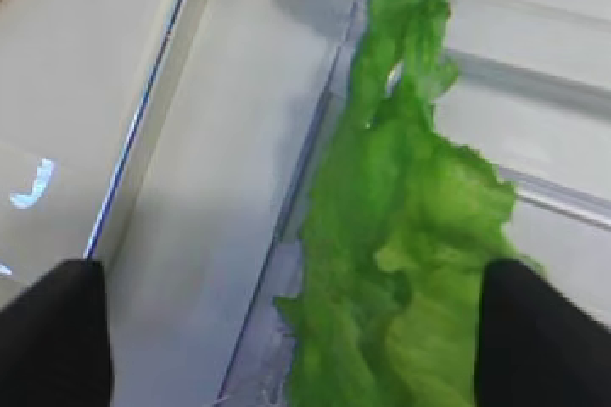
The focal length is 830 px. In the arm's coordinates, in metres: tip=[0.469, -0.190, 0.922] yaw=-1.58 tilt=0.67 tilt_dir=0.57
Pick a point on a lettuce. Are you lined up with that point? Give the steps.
Lettuce: pixel (408, 262)
Spot straight below the gripper: (380, 341)
Gap right in the picture ≈ 0.009 m
Gap up in the picture ≈ 0.014 m
Picture right, in the arm's axes = (cos(yaw), sin(yaw)) = (cos(-1.58), sin(-1.58)) = (-0.009, -1.000)
Picture up, in the arm's axes = (-sin(yaw), cos(yaw)) = (1.000, -0.009)
Move = gap right × picture right + gap up × picture up = 0.009 × (-0.009, -1.000) + 0.014 × (1.000, -0.009) = (0.014, -0.009) m
Goal = tip + move = (0.469, -0.190) + (0.014, -0.009) = (0.483, -0.199) m
Length of the move = √(0.014² + (-0.009)²) = 0.017 m
Lined up (within 0.02 m)? 0.017 < 0.02, so yes
